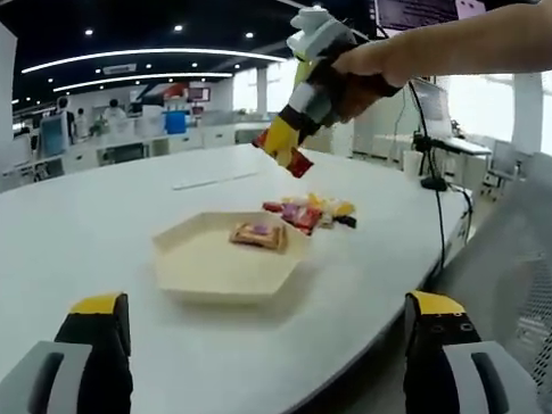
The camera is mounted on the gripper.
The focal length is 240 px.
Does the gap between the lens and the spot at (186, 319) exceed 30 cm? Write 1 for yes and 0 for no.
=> 0
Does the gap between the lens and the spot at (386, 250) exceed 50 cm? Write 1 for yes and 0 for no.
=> 0
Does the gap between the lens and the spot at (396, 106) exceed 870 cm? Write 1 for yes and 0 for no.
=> 0
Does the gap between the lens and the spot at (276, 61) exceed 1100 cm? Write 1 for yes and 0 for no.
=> 0
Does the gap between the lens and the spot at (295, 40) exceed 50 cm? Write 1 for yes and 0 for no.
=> 0
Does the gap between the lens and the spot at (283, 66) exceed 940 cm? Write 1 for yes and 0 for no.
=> 0
